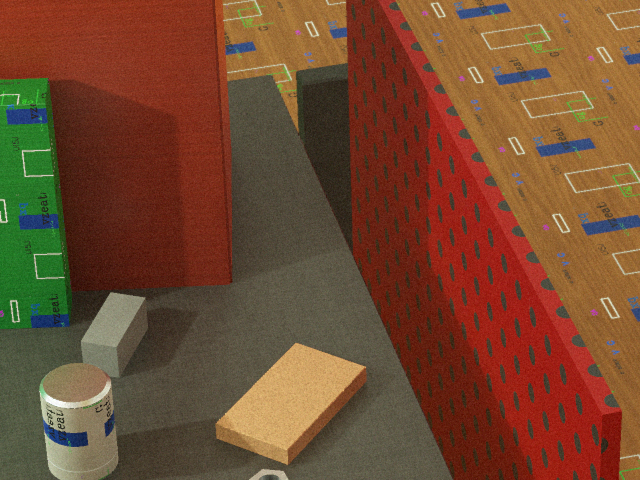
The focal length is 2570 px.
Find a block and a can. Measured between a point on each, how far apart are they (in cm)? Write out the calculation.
Block: at (115, 333), depth ≈ 282.9 cm
Can: at (79, 422), depth ≈ 263.4 cm
Offset across the image ≈ 8.7 cm
Depth offset = 282.9 - 263.4 = 19.5 cm
Total distance = √(offset across the image² + depth offset²) = √(8.7² + 19.5²) = 21.4 cm
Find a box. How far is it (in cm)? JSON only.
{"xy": [291, 403], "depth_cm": 275.3}
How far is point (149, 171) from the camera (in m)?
2.878
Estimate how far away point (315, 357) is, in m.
2.818
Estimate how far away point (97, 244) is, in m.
2.932
